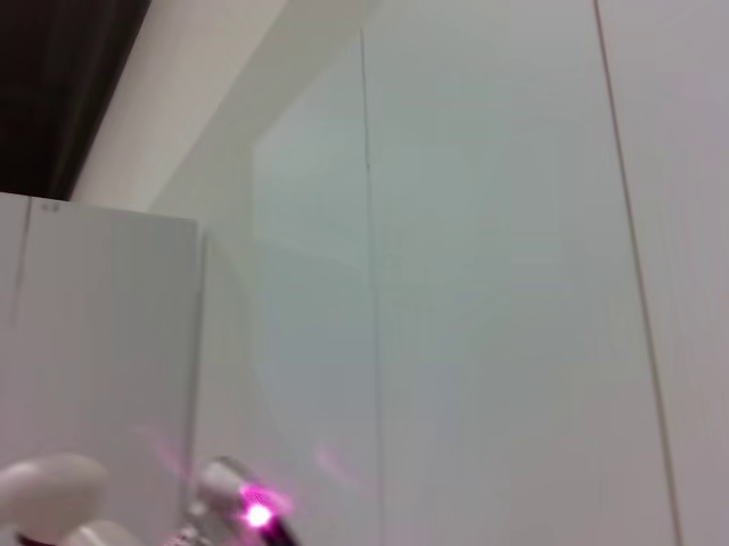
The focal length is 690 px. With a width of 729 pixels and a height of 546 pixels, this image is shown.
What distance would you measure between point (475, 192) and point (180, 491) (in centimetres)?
117.4

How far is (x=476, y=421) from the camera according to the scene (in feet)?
2.248

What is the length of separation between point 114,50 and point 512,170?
284.6cm

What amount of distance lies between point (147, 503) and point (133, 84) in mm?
2001

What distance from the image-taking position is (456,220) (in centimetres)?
76.3

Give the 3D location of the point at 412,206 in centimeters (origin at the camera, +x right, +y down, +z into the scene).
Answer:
(4.9, -8.6, 84.4)

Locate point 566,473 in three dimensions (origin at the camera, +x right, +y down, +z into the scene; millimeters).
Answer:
(161, 165, 578)

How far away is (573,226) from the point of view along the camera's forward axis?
0.614m

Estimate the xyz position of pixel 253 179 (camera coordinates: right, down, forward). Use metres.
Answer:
(-0.239, -0.195, 1.386)

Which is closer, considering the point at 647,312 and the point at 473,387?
the point at 647,312

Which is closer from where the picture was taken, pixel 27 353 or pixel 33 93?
pixel 27 353

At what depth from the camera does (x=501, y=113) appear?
2.376 feet

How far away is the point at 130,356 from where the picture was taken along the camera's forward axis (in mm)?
1623

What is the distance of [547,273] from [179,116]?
1717mm

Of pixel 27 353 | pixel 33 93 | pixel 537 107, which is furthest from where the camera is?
pixel 33 93

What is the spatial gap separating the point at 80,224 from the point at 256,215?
56.0 cm

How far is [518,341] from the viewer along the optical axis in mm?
650

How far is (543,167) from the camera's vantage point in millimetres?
658

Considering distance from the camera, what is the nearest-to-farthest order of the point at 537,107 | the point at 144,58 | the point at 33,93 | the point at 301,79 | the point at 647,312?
the point at 647,312
the point at 537,107
the point at 301,79
the point at 144,58
the point at 33,93

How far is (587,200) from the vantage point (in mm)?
606

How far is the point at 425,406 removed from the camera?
30.11 inches

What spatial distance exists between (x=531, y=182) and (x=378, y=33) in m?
0.435

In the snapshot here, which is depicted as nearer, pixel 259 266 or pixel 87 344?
pixel 259 266
